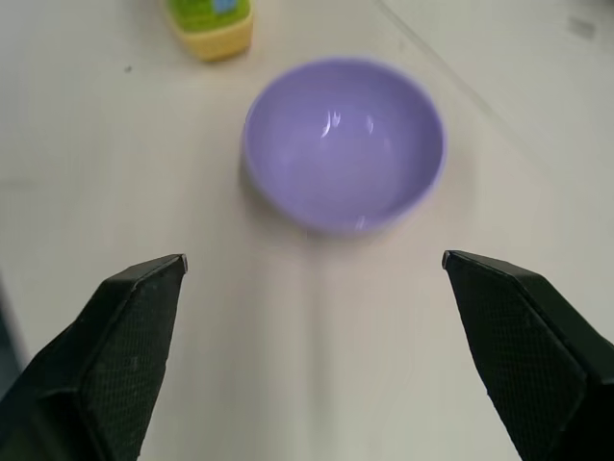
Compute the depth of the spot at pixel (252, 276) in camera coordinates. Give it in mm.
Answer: Roughly 251 millimeters.
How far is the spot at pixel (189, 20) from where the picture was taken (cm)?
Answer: Approximately 28.6 centimeters.
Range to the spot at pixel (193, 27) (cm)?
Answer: Somewhere near 28.9 centimeters.
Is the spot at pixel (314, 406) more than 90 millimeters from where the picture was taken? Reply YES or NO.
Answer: YES
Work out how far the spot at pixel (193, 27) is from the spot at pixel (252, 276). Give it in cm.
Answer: Best guess: 19.8 centimeters.
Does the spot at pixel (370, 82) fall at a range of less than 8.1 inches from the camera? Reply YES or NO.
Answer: NO
